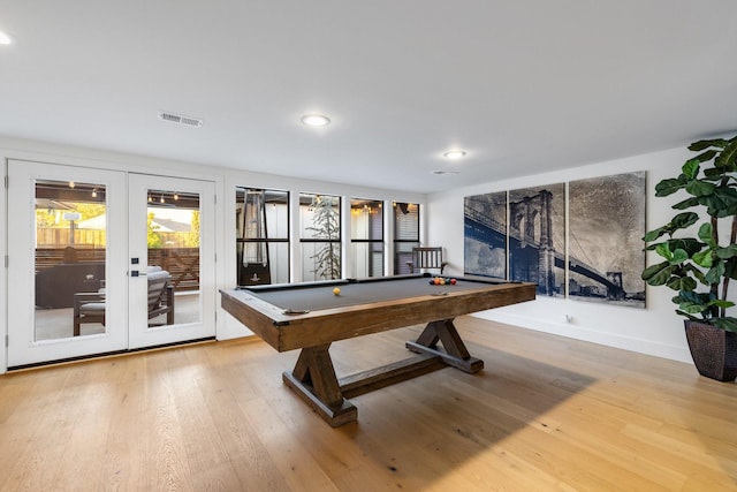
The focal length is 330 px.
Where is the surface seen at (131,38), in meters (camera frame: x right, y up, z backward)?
(-1.16, 1.02, -1.61)

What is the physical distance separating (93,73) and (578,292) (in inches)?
207

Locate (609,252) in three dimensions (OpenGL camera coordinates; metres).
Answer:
(2.95, -0.08, -4.01)

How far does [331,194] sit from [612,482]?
4597 millimetres

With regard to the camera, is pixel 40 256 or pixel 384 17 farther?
pixel 40 256

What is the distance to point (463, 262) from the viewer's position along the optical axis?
582 cm

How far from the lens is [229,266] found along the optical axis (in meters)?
4.37

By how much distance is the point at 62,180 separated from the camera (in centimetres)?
340

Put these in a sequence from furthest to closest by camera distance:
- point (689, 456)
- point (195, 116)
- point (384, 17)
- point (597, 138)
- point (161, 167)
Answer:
1. point (161, 167)
2. point (597, 138)
3. point (195, 116)
4. point (689, 456)
5. point (384, 17)

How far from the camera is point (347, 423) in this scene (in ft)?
7.69

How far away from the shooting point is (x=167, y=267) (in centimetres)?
402

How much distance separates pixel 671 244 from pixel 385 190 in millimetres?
4023

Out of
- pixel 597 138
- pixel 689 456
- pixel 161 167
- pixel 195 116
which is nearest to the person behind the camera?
pixel 689 456

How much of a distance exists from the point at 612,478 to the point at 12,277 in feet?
16.7

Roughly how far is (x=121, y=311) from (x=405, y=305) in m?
3.36

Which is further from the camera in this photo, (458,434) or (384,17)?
(458,434)

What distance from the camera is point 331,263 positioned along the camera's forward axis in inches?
223

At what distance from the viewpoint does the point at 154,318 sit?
3939 millimetres

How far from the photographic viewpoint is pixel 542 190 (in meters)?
4.67

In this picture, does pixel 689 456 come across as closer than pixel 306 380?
Yes

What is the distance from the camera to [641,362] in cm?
349

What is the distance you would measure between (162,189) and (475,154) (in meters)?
3.70

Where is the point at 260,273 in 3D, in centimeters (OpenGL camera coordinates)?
(-158, -41, -482)
